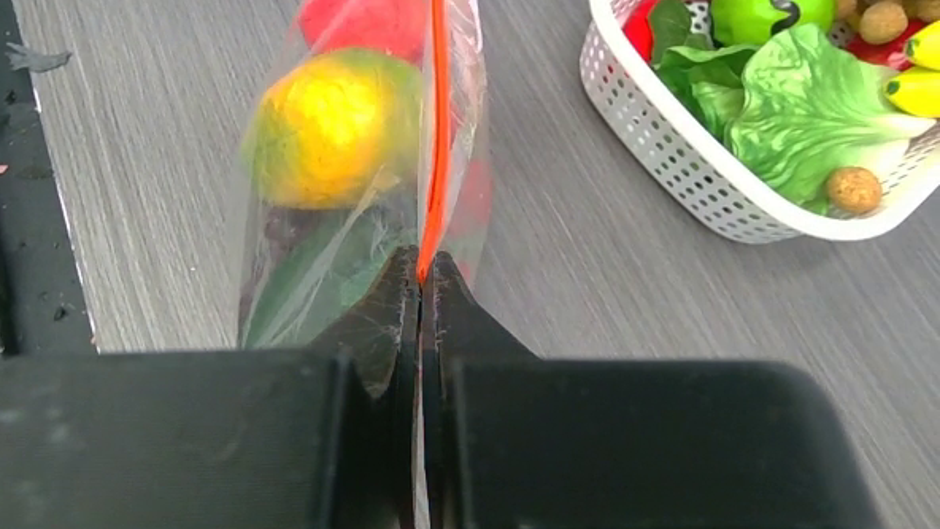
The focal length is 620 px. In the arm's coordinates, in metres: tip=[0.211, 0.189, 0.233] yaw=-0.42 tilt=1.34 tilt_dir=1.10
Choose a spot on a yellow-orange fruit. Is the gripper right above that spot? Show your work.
Yellow-orange fruit: at (329, 123)
Where the gripper would land: (351, 399)
Error right in the image ≈ -0.025 m
Error up in the image ≈ 0.078 m
Image right, in the arm's axes = (cos(yaw), sin(yaw)) = (cos(-0.42), sin(-0.42)) = (0.913, -0.408)
Image up, in the arm's axes = (-sin(yaw), cos(yaw)) = (0.408, 0.913)
Move = error right * image right + error up * image up = -0.025 * (0.913, -0.408) + 0.078 * (0.408, 0.913) = (0.009, 0.081) m
Target = tip + move = (0.211, 0.189) + (0.009, 0.081) = (0.220, 0.270) m
Length of the move = sqrt(0.009^2 + 0.081^2) = 0.081 m
Lined up (within 0.02 m)? 0.081 >= 0.02, so no
